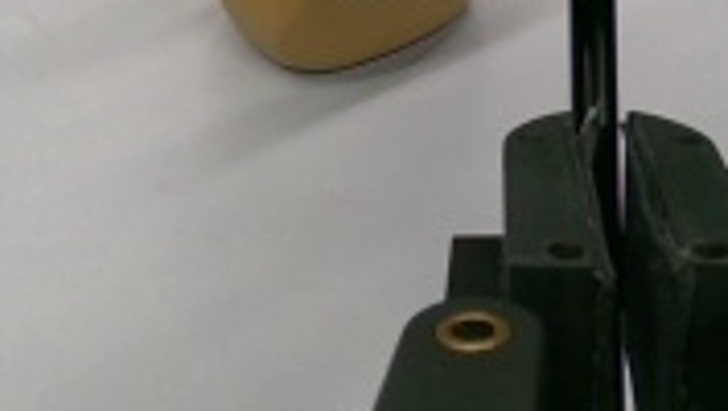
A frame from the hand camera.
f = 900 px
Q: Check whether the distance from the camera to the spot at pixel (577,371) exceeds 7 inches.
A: no
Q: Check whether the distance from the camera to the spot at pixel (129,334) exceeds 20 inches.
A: no
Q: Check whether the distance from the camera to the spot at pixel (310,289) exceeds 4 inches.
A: yes
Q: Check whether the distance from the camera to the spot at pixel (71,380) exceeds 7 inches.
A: yes
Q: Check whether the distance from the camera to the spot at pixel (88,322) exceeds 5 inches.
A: yes
